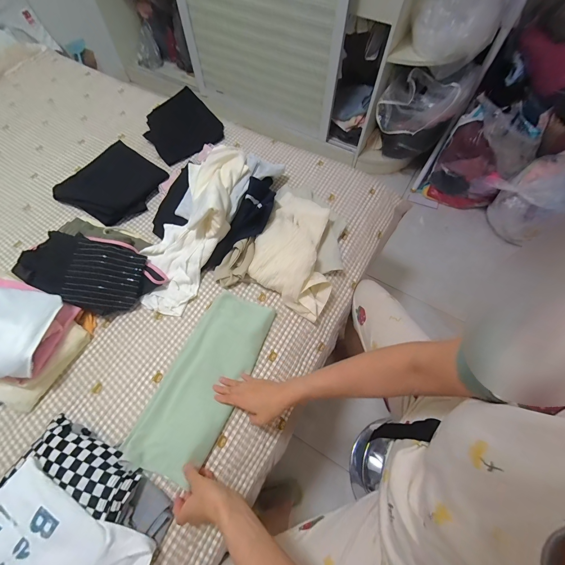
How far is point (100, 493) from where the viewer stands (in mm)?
483

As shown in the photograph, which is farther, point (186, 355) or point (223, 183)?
point (223, 183)

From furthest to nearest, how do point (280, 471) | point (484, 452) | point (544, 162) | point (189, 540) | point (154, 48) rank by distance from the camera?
point (154, 48), point (544, 162), point (280, 471), point (189, 540), point (484, 452)

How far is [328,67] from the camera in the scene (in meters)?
1.345

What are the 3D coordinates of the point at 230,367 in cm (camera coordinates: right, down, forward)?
(-11.9, 19.2, 62.8)

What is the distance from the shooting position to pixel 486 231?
5.118ft

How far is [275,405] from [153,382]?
0.299m

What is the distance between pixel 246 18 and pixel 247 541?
2.004m

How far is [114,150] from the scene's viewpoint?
928 millimetres

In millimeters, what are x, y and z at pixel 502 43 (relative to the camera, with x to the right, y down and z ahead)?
(861, -937, 1084)

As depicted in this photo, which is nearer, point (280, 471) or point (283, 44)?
point (280, 471)

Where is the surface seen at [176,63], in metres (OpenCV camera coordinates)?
(-0.775, -1.606, 2.032)

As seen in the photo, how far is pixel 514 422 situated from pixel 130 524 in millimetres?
610

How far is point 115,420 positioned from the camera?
584 mm

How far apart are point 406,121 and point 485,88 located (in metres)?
0.349

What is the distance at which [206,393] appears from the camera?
0.600 m

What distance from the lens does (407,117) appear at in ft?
4.568

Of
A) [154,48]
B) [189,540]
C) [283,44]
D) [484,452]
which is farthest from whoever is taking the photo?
[154,48]

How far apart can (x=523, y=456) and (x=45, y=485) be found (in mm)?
691

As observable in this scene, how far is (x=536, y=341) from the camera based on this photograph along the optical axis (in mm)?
1292

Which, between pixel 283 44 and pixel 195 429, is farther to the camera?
pixel 283 44

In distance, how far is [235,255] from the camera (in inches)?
28.20

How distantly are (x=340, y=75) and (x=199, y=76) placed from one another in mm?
995
